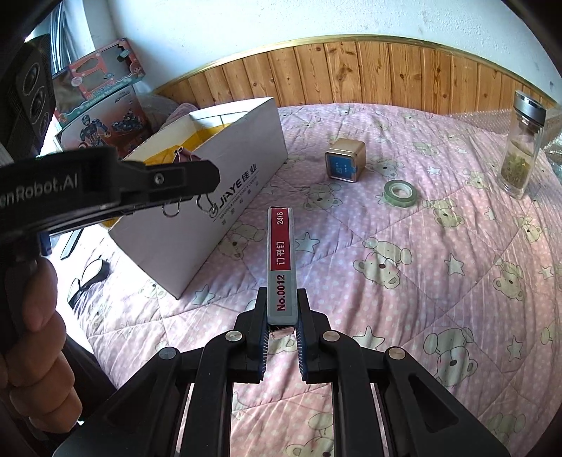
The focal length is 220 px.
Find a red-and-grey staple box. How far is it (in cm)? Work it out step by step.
Pixel: (280, 260)
Edge pixels: (267, 269), (295, 268)
Apparent span = √((295 − 267)² + (269 − 268)²) = 28 px
Physical span ≈ 1.4 cm
Distance = focal length × physical span ÷ apparent span = 220 × 1.4 ÷ 28 = 11.0 cm
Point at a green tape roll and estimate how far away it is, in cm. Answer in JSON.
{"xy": [400, 192], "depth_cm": 26.4}
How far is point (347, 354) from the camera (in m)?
0.066
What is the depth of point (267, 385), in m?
0.151
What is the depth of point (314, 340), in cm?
7.5
